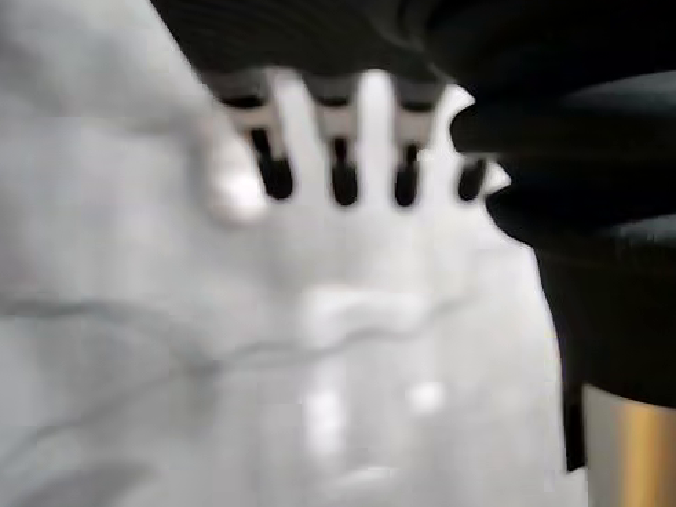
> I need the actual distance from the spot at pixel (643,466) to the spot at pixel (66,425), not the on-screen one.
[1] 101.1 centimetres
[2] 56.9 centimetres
2
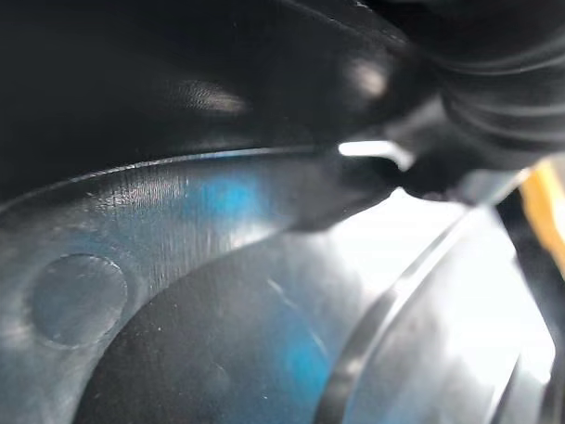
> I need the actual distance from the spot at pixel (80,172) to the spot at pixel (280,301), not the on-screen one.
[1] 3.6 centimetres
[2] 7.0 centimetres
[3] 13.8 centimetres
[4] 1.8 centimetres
2
